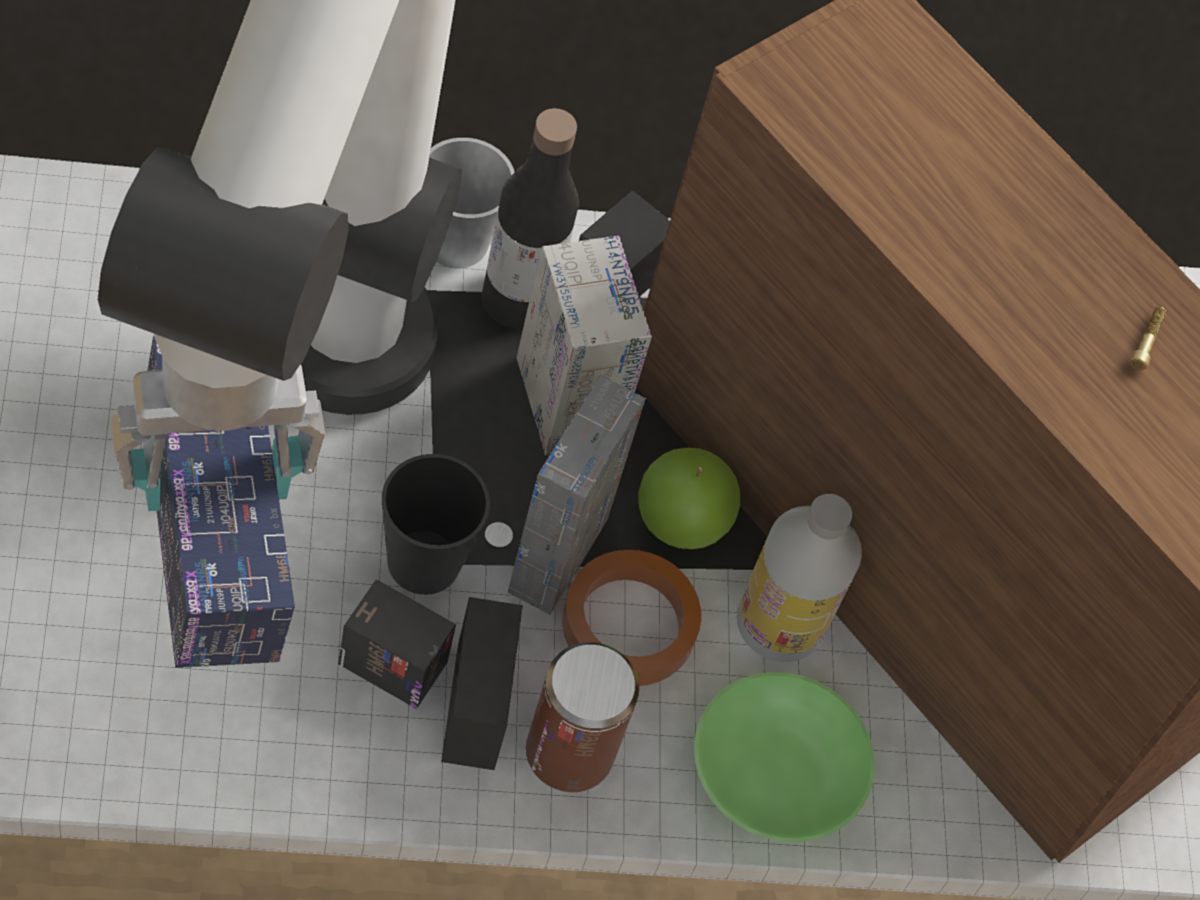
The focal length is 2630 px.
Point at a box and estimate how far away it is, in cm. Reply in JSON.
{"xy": [396, 643], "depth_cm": 188.7}
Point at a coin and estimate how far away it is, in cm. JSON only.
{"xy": [498, 535], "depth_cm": 201.5}
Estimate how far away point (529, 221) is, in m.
1.992
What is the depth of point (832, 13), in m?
1.819
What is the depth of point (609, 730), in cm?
182.8
